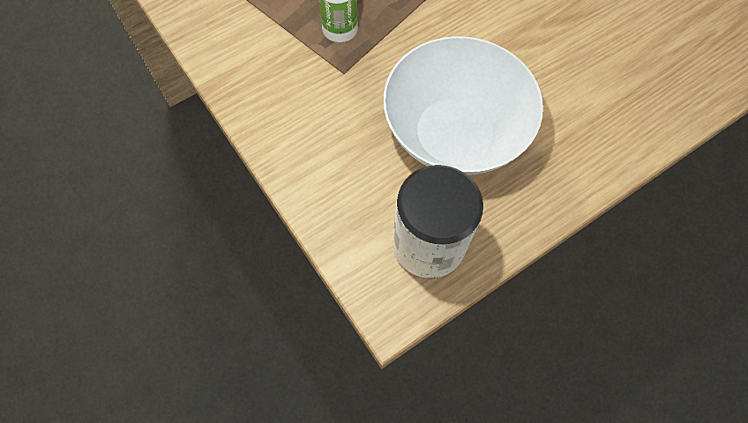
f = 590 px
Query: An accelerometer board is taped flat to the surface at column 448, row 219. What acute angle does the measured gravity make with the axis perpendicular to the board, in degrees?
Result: 0
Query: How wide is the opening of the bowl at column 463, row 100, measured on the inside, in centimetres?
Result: 16
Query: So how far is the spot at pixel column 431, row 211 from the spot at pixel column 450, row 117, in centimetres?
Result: 19
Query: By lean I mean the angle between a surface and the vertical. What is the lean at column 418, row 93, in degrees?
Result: 39
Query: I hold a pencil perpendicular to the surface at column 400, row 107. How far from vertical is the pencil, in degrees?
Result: 55
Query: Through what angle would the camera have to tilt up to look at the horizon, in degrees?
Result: 67
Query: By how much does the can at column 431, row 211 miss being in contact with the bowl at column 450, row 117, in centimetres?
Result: 2
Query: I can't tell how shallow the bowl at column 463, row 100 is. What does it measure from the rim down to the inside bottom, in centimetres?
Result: 6
